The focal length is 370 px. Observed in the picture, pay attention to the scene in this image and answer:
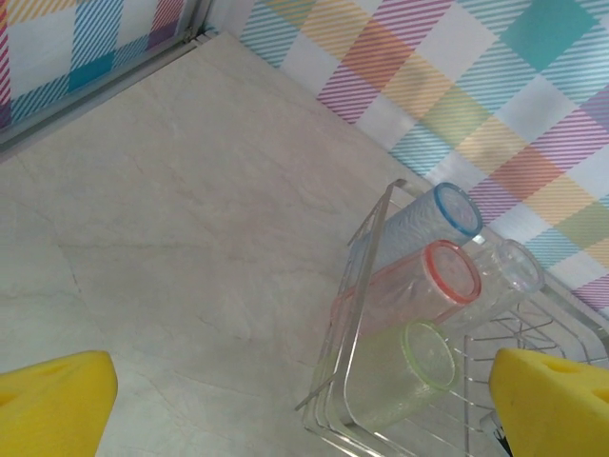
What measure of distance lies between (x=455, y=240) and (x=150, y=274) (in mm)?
298

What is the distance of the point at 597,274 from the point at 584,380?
0.91 meters

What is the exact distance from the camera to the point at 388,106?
0.68m

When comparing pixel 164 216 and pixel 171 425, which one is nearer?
pixel 171 425

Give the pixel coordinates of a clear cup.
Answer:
(504, 271)

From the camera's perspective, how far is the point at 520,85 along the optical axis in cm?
59.5

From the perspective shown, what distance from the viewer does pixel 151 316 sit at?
33.5 cm

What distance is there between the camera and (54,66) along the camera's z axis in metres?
0.42

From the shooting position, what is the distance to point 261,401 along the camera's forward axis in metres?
0.34

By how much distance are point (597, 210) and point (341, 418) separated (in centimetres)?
69.5

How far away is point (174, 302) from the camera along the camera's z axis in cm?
35.3

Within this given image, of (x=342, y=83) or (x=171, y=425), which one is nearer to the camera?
(x=171, y=425)

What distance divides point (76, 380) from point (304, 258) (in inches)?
15.45

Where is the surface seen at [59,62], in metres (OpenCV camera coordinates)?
(-0.276, -0.193, 0.426)

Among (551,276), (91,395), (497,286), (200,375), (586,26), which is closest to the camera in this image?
(91,395)

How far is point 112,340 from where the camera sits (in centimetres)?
30.9

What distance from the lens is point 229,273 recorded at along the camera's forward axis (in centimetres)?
40.0

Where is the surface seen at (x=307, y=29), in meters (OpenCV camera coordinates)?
(0.015, -0.340, 0.632)
